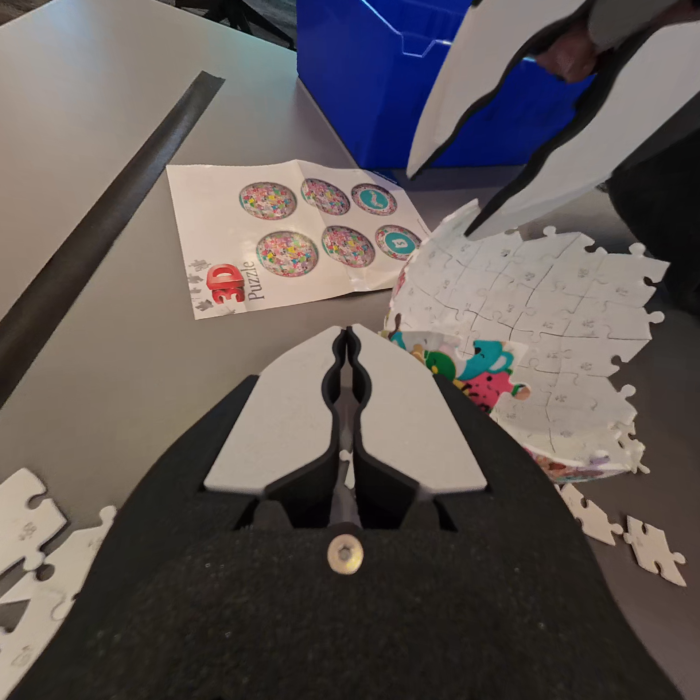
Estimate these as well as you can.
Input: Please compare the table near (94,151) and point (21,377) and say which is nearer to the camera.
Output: From the camera's viewpoint, the closer of the table near (94,151) and point (21,377) is point (21,377).
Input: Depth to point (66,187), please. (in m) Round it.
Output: Measured from the camera, point (66,187) is 0.20 m away.
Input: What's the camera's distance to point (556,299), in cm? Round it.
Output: From the lens, point (556,299) is about 17 cm away.
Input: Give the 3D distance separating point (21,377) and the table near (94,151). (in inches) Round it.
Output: The actual distance between point (21,377) and the table near (94,151) is close to 7 in.
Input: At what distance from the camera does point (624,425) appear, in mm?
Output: Looking through the camera, point (624,425) is about 136 mm away.
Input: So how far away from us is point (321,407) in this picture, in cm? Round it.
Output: From where the picture was taken, point (321,407) is about 8 cm away.
